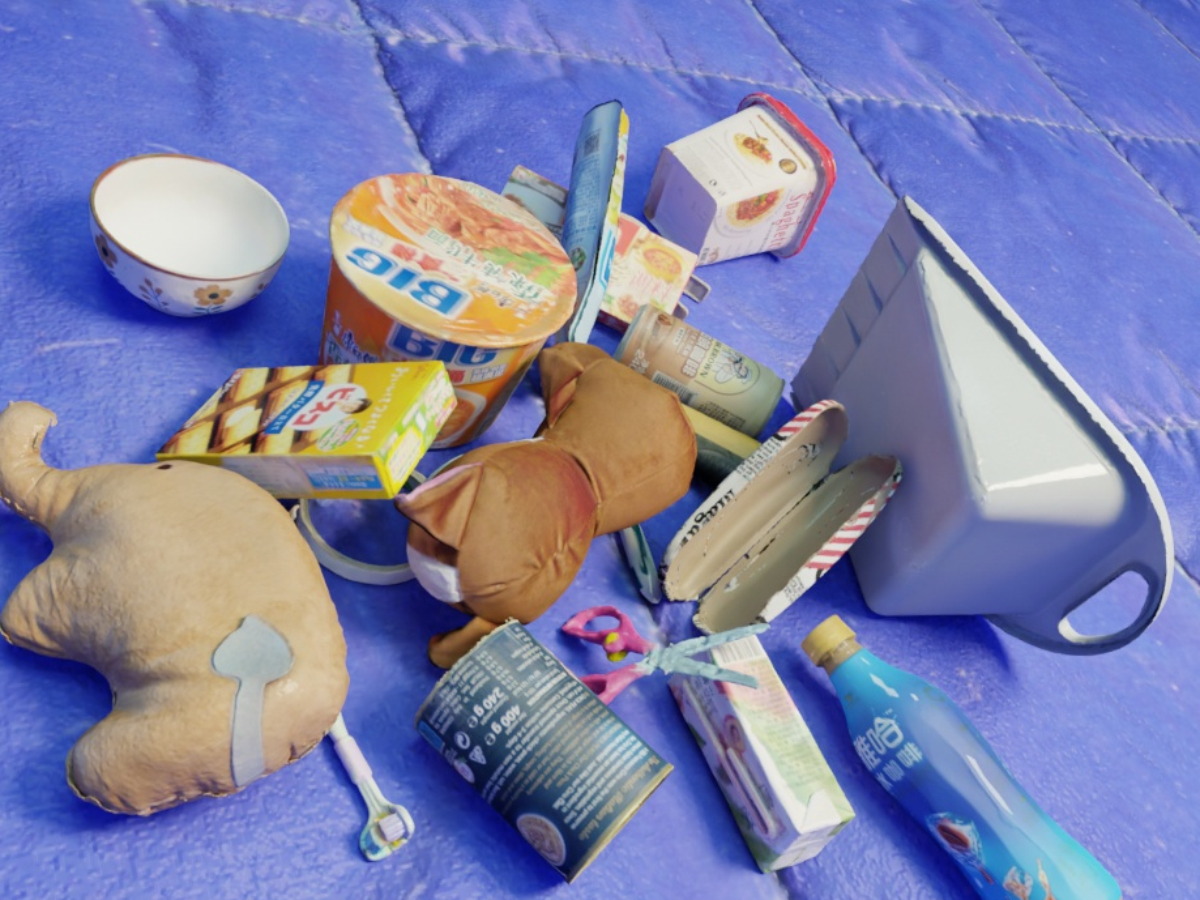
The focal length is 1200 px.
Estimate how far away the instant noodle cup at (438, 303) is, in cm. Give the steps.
Opposite edges: (332, 210), (535, 359)
Physical span ≈ 15.5 cm
Span in the image = √((535 − 332)² + (359 − 210)²) = 252 px
Distance = focal length × physical span / span in the image = 1200 × 15.5 / 252 = 73.8 cm
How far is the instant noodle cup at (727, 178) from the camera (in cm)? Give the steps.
Opposite edges: (651, 178), (835, 178)
Physical span ≈ 15.3 cm
Span in the image = 835 − 651 = 184 px
Distance = focal length × physical span / span in the image = 1200 × 15.3 / 184 = 99.8 cm
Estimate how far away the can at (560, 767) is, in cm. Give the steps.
Opposite edges: (451, 666), (622, 828)
Physical span ≈ 11.7 cm
Span in the image = √((622 − 451)² + (828 − 666)²) = 236 px
Distance = focal length × physical span / span in the image = 1200 × 11.7 / 236 = 59.5 cm
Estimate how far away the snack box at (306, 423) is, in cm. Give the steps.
Opposite edges: (178, 431), (439, 431)
Physical span ≈ 14.1 cm
Span in the image = 439 − 178 = 261 px
Distance = focal length × physical span / span in the image = 1200 × 14.1 / 261 = 64.8 cm
